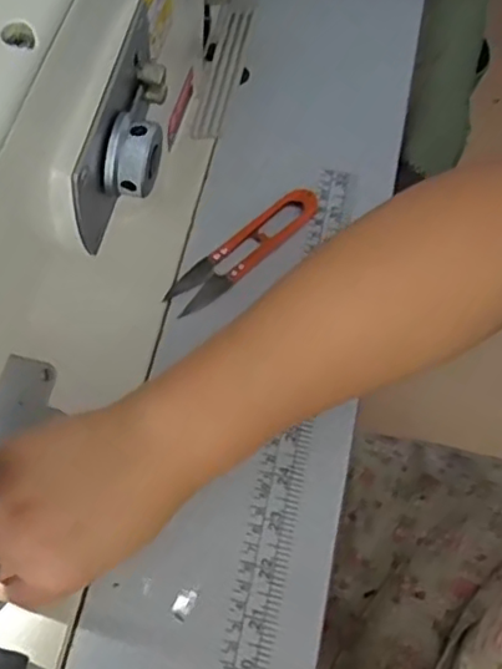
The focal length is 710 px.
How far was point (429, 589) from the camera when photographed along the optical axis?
54.0 centimetres

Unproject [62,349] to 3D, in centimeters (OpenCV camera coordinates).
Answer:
(-11.5, 0.9, 42.6)

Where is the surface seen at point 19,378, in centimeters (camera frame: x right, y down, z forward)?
(-14.0, 2.6, 42.2)

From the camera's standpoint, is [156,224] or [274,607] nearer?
[274,607]

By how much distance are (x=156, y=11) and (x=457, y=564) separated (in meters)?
0.436

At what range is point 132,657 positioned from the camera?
370 mm

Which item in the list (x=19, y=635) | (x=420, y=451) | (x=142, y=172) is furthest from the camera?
(x=420, y=451)

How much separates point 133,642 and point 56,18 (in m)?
0.302

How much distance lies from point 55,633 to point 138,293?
0.200 meters

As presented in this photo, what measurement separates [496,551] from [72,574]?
357mm

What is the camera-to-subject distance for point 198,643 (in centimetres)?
37.6

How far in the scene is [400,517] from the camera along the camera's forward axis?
22.81 inches

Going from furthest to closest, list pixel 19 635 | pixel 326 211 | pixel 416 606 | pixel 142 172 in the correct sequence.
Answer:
pixel 416 606 > pixel 326 211 > pixel 19 635 > pixel 142 172

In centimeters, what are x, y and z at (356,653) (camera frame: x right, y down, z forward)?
(7.7, 23.5, 53.7)

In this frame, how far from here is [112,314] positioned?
0.439 meters

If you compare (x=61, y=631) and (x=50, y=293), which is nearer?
(x=61, y=631)

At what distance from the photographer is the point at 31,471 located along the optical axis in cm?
31.2

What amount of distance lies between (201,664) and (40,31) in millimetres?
309

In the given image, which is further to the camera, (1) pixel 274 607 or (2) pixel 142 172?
(1) pixel 274 607

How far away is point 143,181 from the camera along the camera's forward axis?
1.026 ft

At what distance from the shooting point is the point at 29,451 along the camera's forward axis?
316mm

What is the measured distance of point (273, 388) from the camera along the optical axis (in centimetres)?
32.6

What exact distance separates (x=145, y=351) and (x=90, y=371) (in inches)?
1.46
